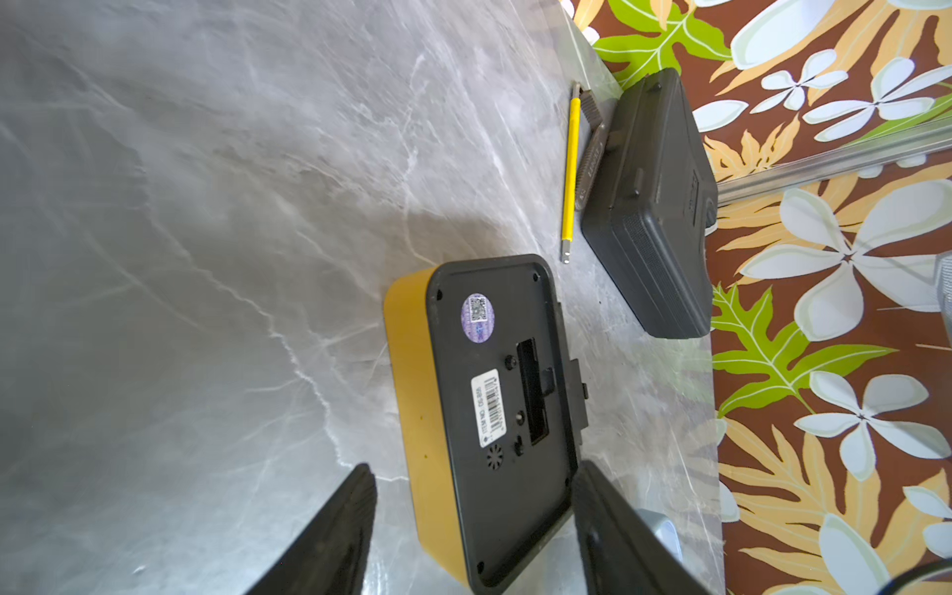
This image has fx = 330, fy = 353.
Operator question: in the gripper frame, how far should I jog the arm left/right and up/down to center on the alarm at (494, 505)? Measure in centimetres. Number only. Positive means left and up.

(-1.0, -7.2)

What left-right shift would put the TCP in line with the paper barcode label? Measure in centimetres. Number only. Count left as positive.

-0.8

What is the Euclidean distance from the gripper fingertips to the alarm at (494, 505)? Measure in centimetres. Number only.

8.3

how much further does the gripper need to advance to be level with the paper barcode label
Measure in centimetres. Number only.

6.4

